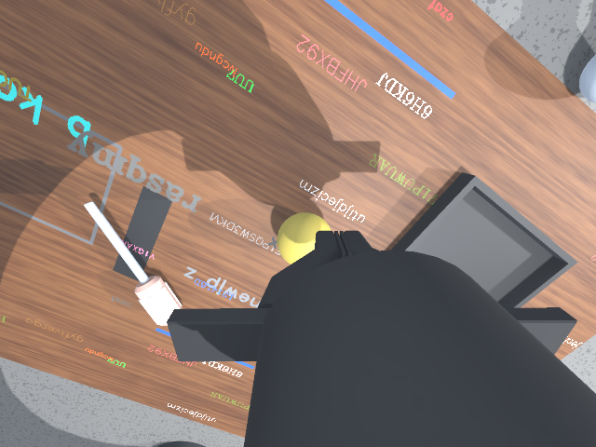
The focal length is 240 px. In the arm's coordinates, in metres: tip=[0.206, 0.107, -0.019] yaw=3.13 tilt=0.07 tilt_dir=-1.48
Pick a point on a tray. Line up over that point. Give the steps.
Tray: at (488, 242)
Going straight down, the gripper lands at: (324, 208)
Offset right in the picture ≈ 0.132 m
Offset up in the picture ≈ -0.027 m
Picture right, in the arm's axes = (cos(yaw), sin(yaw)) = (cos(3.13), sin(3.13)) = (-1.000, 0.012)
Picture up, in the arm's axes = (-sin(yaw), cos(yaw)) = (-0.012, -1.000)
Move = offset right * picture right + offset up * picture up = 0.132 * (-1.000, 0.012) + (-0.027) * (-0.012, -1.000) = (-0.132, 0.029) m
Target = tip + move = (0.206, 0.107) + (-0.132, 0.029) = (0.074, 0.136) m
Distance to move = sqrt((-0.132)^2 + 0.029^2) = 0.135 m
Lined up already (within 0.02 m)? 0.135 >= 0.02, so no
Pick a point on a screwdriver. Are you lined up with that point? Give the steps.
Screwdriver: at (148, 287)
Going straight down, the gripper lands at: (324, 208)
Offset right in the picture ≈ -0.136 m
Offset up in the picture ≈ -0.060 m
Picture right, in the arm's axes = (cos(yaw), sin(yaw)) = (cos(3.13), sin(3.13)) = (-1.000, 0.012)
Picture up, in the arm's axes = (-sin(yaw), cos(yaw)) = (-0.012, -1.000)
Move = offset right * picture right + offset up * picture up = -0.136 * (-1.000, 0.012) + (-0.060) * (-0.012, -1.000) = (0.137, 0.058) m
Target = tip + move = (0.206, 0.107) + (0.137, 0.058) = (0.343, 0.165) m
Distance to move = sqrt(0.137^2 + 0.058^2) = 0.149 m
Lined up (within 0.02 m)? 0.149 >= 0.02, so no
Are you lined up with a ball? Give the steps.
Ball: at (299, 236)
Going straight down, the gripper lands at: (324, 208)
Offset right in the picture ≈ -0.020 m
Offset up in the picture ≈ -0.007 m
Picture right, in the arm's axes = (cos(yaw), sin(yaw)) = (cos(3.13), sin(3.13)) = (-1.000, 0.012)
Picture up, in the arm's axes = (-sin(yaw), cos(yaw)) = (-0.012, -1.000)
Move = offset right * picture right + offset up * picture up = -0.020 * (-1.000, 0.012) + (-0.007) * (-0.012, -1.000) = (0.020, 0.007) m
Target = tip + move = (0.206, 0.107) + (0.020, 0.007) = (0.226, 0.114) m
Distance to move = sqrt(0.020^2 + 0.007^2) = 0.021 m
Lined up (within 0.02 m)? 0.021 >= 0.02, so no
